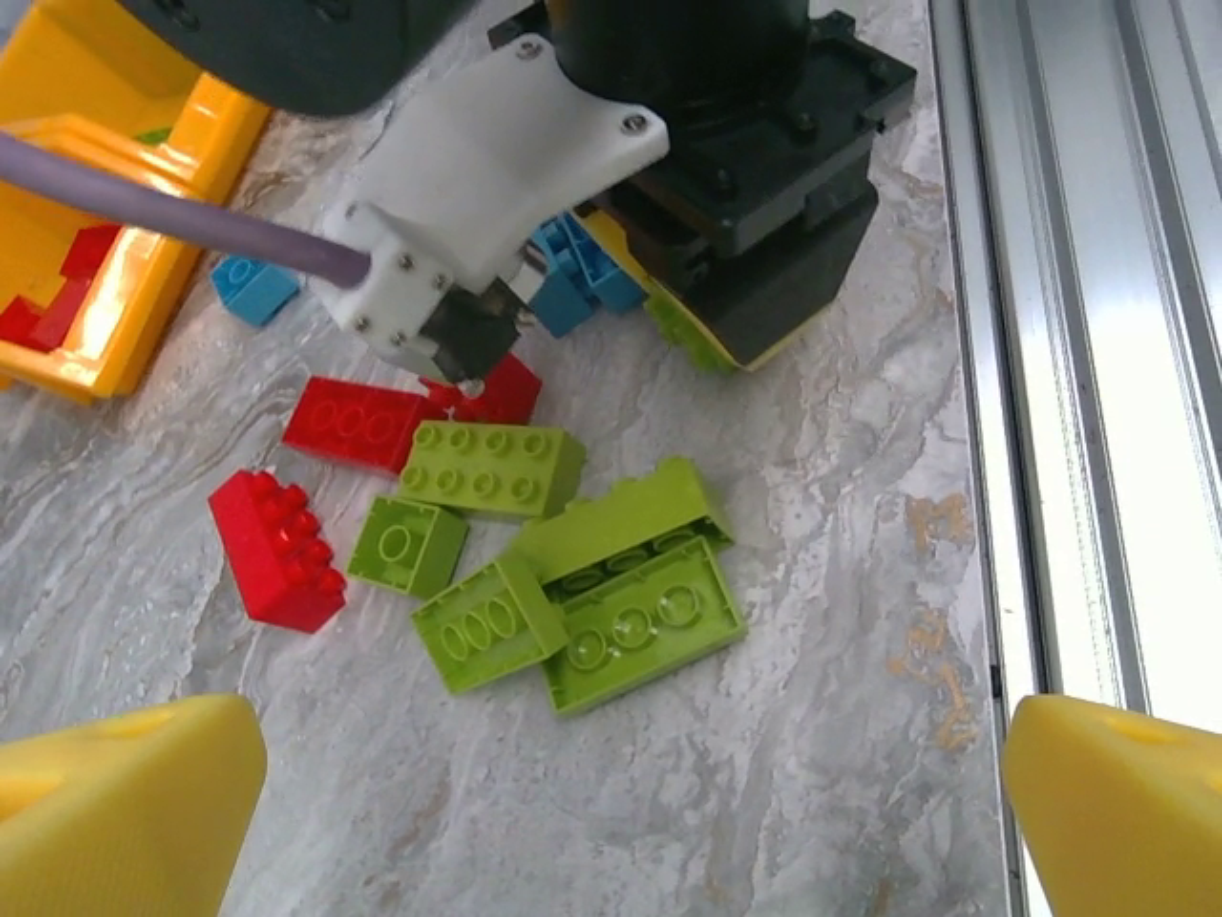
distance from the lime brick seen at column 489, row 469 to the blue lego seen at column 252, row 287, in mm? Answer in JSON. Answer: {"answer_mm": 184}
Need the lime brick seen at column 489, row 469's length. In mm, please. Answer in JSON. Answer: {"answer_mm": 64}
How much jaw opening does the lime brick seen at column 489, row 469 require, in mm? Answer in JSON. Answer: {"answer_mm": 32}
